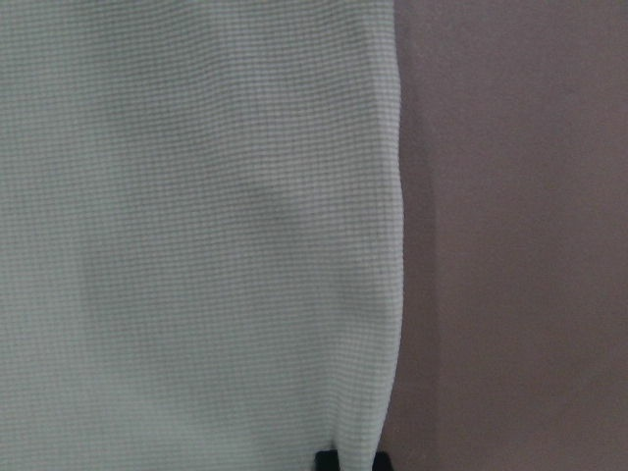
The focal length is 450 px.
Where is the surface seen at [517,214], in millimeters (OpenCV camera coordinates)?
(65, -6, 145)

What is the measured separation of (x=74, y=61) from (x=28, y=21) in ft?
0.064

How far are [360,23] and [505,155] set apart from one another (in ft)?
0.203

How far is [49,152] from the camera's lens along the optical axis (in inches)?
5.88

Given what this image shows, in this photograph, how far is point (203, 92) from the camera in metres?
0.146

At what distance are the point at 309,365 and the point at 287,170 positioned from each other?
0.064 meters

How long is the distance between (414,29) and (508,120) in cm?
4.2

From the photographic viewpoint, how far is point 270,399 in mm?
149

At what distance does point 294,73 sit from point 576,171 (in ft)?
0.311

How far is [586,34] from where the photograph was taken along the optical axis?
0.143 meters

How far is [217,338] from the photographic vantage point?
149mm

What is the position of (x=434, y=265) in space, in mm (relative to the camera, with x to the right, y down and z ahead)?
(39, 10, 147)

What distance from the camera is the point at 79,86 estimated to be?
5.85 inches

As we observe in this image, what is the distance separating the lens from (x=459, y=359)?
0.148 meters

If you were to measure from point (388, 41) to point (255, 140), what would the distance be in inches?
2.00

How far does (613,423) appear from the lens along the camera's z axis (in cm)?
14.7

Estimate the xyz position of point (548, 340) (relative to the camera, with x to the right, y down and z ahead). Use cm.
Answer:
(7.5, 3.5, 14.7)

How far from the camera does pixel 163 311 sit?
0.149 metres
